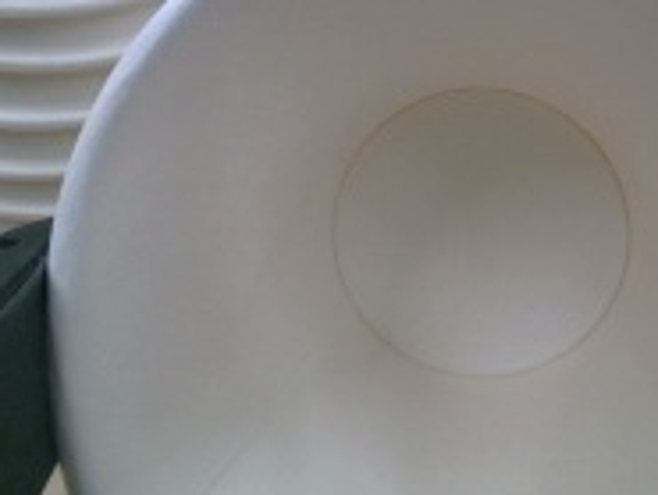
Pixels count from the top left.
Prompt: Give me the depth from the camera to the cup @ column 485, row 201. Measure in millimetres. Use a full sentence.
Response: The range from the camera to the cup @ column 485, row 201 is 100 mm.

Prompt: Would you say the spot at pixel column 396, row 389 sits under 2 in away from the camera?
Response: No.

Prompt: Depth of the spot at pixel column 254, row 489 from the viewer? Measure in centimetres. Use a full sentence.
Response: The spot at pixel column 254, row 489 lies at roughly 9.1 cm from the camera.

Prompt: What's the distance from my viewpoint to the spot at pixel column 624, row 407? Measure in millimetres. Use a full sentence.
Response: The spot at pixel column 624, row 407 sits 92 mm from the camera.

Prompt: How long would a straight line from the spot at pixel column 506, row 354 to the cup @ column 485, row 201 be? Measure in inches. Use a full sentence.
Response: distance from the spot at pixel column 506, row 354 to the cup @ column 485, row 201 is roughly 0.8 in

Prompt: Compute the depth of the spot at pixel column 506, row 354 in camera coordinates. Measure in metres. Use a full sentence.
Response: Along the camera's viewing axis, the spot at pixel column 506, row 354 is 0.102 m out.

